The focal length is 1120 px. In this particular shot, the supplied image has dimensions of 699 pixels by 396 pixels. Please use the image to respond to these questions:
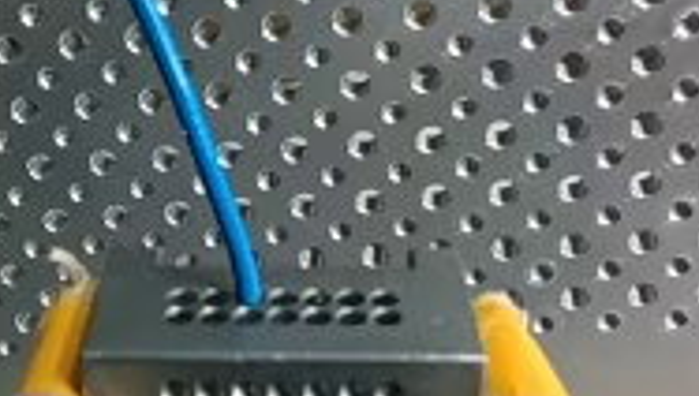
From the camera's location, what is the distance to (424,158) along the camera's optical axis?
1.099 ft

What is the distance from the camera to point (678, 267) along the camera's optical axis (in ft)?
1.16

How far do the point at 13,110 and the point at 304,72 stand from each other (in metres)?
0.09

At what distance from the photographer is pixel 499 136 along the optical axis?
0.33 metres

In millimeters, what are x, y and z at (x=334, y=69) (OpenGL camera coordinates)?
(-4, 37, -321)

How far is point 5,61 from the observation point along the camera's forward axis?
1.065 ft

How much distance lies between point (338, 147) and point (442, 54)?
4.3cm

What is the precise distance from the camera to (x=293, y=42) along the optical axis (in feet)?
1.04

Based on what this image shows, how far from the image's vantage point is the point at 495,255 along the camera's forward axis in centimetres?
35.3

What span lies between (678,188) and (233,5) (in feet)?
0.46

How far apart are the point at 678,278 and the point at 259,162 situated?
13.3 cm

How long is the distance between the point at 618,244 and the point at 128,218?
15.1cm

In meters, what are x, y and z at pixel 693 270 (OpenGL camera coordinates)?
(0.104, -0.022, -0.352)

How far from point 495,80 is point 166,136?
0.10 metres

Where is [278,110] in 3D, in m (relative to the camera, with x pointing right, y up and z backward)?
(-0.021, 0.026, -0.328)

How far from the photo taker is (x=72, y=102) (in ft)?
1.08

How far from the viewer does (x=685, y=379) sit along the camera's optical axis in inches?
14.75

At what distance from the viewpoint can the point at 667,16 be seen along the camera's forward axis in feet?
1.01
